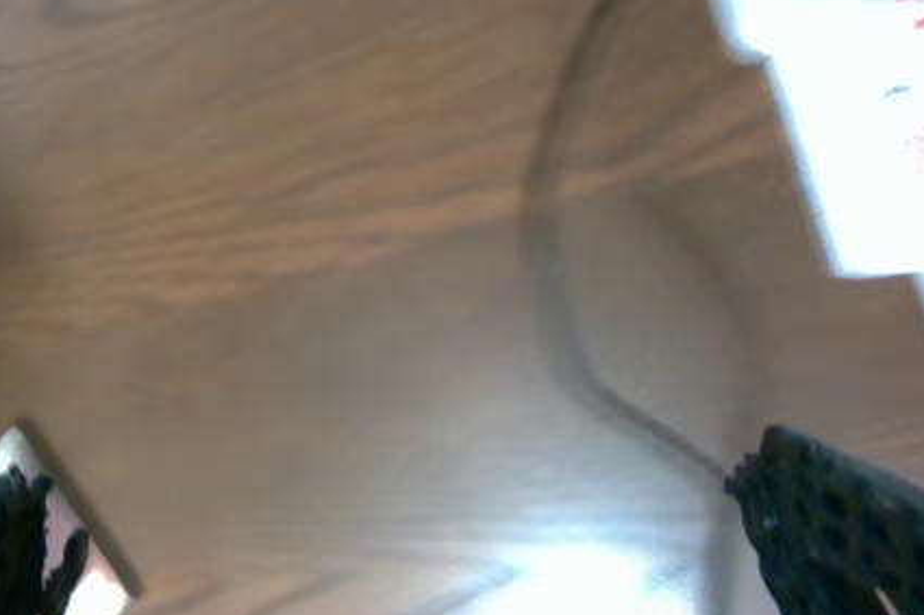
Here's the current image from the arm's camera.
Aligning the claw with the socket at (875, 79) in the end effector's frame takes 20.9 centimetres right and 1.5 centimetres up.
The axial distance from the jaws to the socket at (875, 79) is 22.3 centimetres.
